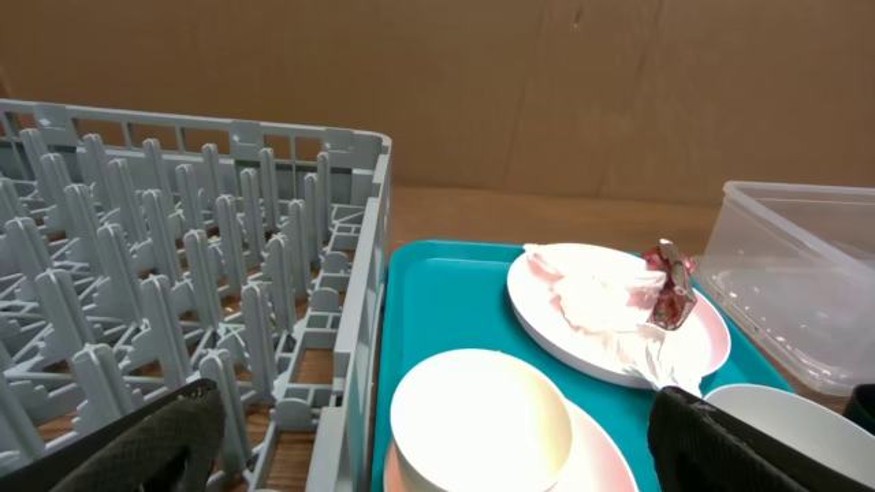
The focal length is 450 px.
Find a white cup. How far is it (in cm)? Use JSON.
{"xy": [481, 418], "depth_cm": 18.7}
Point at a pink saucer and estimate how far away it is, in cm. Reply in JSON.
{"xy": [596, 472], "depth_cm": 22.0}
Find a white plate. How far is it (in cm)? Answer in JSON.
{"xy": [539, 313], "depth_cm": 37.8}
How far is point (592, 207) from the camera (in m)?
0.619
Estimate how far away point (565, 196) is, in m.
0.643
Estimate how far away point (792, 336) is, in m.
0.384
